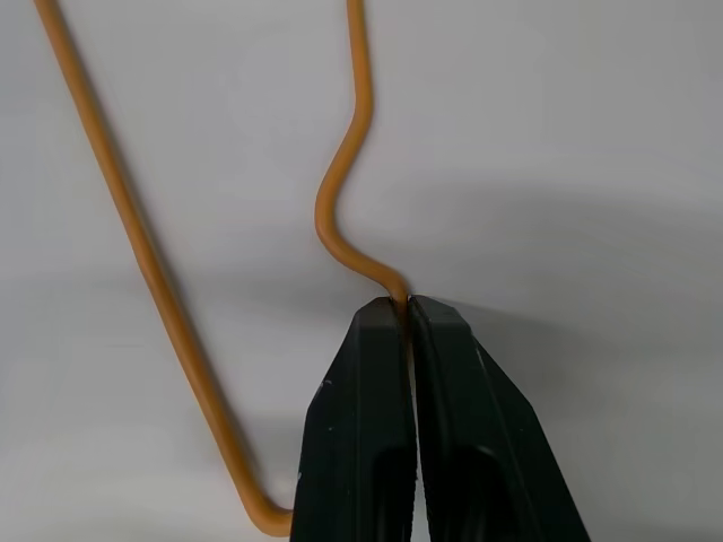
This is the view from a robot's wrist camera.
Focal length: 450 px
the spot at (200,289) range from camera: 10.4 cm
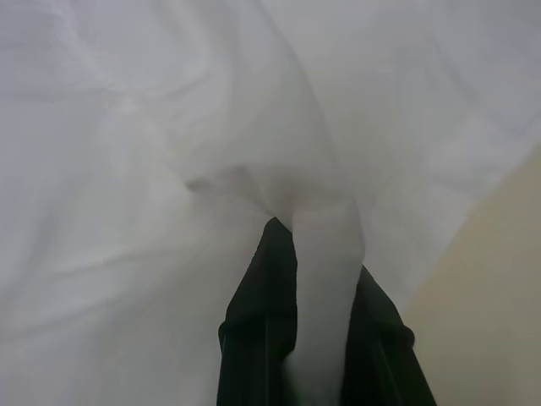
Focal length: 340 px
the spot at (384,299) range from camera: 6.6 cm
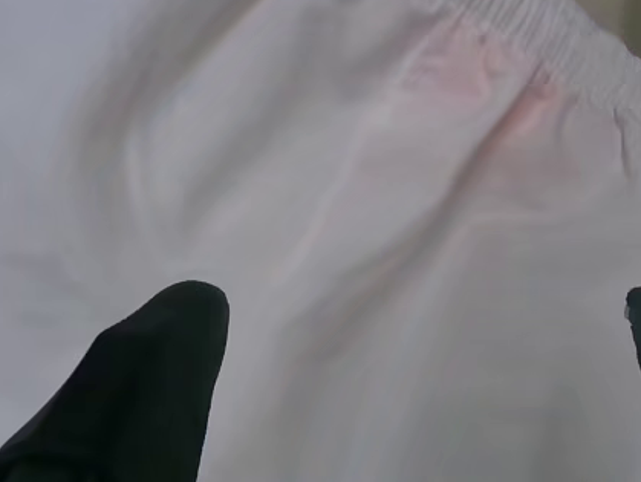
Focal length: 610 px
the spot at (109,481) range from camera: 6.4 cm
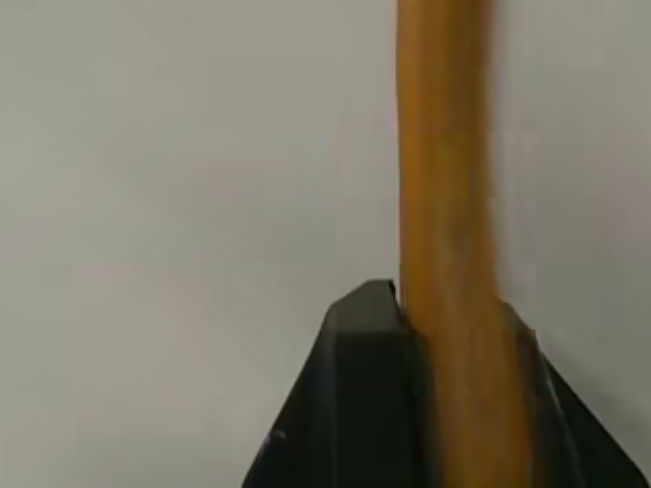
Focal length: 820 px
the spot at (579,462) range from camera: 6.6 cm
